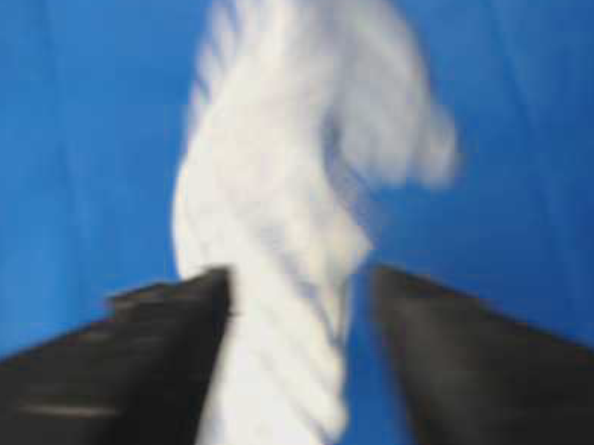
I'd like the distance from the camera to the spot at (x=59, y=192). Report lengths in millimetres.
The spot at (x=59, y=192) sits about 572 millimetres away.

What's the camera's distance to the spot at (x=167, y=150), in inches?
Estimated at 23.1 inches.

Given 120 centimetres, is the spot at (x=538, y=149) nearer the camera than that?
Yes

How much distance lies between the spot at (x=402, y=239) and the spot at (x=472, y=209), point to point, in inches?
~1.9 inches

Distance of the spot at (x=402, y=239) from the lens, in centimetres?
Approximately 57.7 centimetres.

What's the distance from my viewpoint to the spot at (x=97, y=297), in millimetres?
It's 552 millimetres away.

